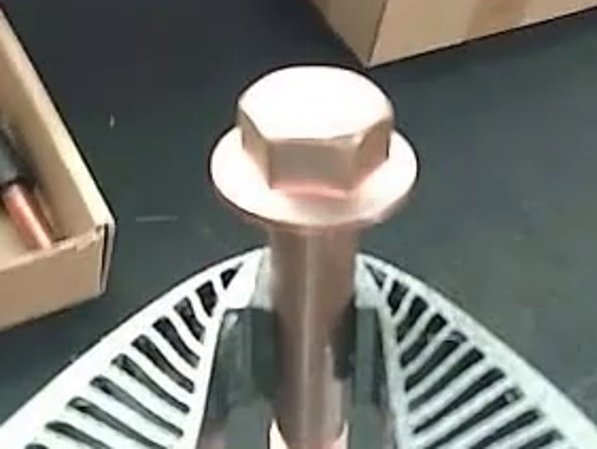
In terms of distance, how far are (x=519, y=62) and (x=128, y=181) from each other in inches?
8.53

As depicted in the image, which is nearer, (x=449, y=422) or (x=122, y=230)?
(x=449, y=422)

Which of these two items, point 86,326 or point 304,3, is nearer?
point 86,326

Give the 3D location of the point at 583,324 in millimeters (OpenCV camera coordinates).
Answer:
(116, 41, 391)

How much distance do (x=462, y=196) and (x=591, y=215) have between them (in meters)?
0.062

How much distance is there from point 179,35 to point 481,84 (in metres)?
0.150

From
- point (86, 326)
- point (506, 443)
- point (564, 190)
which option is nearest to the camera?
point (506, 443)

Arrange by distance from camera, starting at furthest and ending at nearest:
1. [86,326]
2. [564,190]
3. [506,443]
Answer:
1. [564,190]
2. [86,326]
3. [506,443]

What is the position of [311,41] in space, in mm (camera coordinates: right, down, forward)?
(6, -90, 472)

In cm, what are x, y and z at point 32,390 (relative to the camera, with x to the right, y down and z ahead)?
(-8.6, 5.3, 33.4)

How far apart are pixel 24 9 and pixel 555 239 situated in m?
0.262

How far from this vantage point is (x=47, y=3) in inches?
17.88

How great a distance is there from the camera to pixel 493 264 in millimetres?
403

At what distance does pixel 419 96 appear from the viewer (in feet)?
1.505

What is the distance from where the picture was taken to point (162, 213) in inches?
15.41

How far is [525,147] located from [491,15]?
0.234 feet

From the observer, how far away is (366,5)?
0.429 meters

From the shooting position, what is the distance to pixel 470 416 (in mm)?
93

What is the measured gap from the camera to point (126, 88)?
43.1 centimetres

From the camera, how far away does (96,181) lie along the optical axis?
395 millimetres

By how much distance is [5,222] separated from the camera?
0.368 metres

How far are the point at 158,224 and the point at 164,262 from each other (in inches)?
0.73

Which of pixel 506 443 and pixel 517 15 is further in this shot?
pixel 517 15
